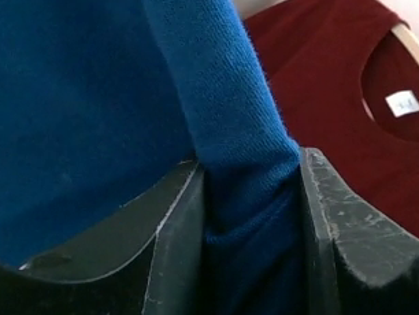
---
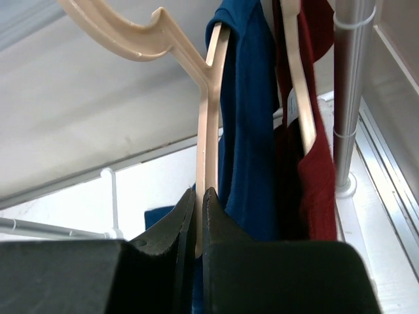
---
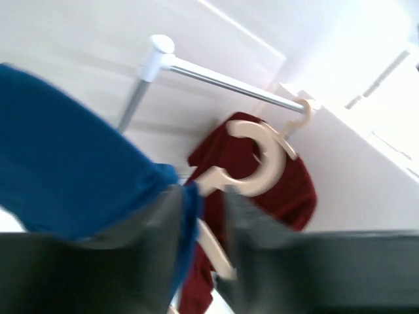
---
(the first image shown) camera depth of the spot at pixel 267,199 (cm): 12.4
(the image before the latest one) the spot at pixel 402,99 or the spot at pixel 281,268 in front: spot at pixel 281,268
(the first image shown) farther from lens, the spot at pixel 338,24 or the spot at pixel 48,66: spot at pixel 338,24
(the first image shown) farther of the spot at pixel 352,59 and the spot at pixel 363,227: spot at pixel 352,59
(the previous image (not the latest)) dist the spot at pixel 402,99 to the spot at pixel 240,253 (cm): 50.5
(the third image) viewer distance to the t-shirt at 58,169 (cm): 24.3
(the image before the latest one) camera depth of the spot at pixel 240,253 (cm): 3.3
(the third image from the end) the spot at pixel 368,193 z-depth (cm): 61.0
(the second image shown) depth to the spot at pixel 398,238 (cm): 44.4
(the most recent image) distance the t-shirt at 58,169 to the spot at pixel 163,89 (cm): 50.1
